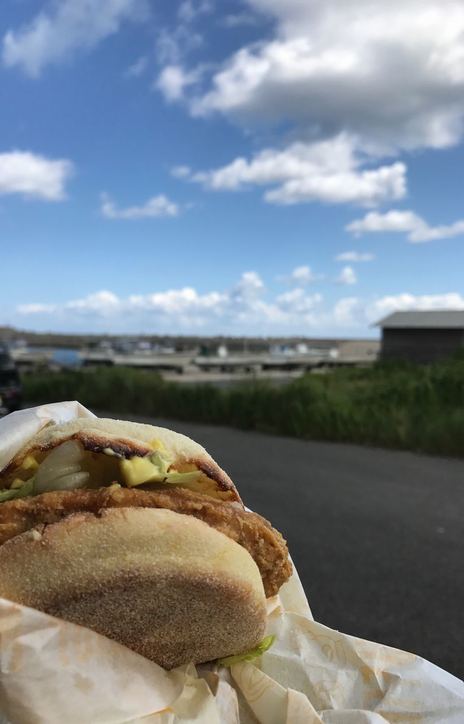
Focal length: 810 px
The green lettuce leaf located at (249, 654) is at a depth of 292 millimetres.
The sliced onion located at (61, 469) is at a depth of 271 millimetres.
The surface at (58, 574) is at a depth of 243 millimetres.
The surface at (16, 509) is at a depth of 258 millimetres.
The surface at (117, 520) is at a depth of 248 millimetres.
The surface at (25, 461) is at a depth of 290 millimetres.
